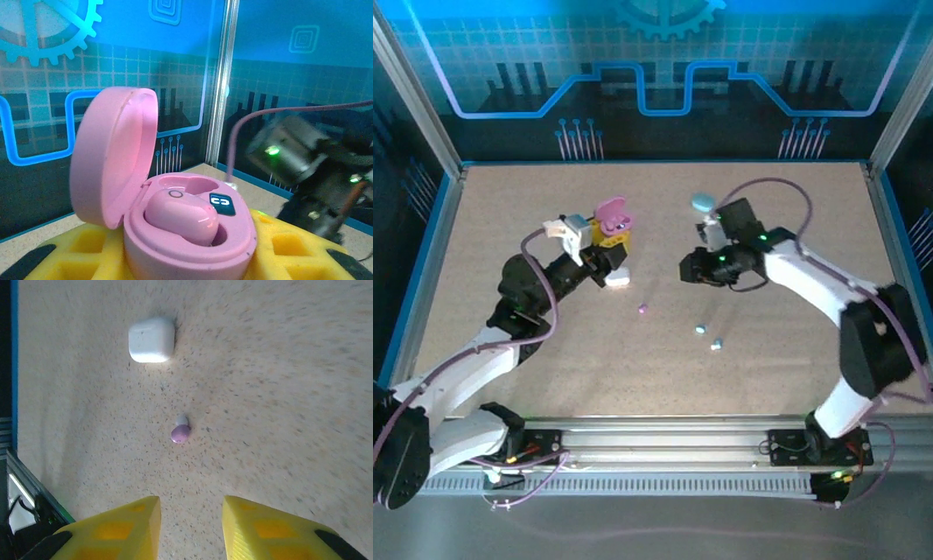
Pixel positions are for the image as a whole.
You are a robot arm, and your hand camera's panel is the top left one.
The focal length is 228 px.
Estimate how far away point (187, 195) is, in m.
0.065
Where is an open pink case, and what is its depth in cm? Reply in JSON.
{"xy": [186, 262], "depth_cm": 5.0}
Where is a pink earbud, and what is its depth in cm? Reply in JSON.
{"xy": [182, 217], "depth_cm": 5.8}
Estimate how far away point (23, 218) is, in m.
0.501
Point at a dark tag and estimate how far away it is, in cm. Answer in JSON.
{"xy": [222, 203], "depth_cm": 7.5}
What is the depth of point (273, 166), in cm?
24.2
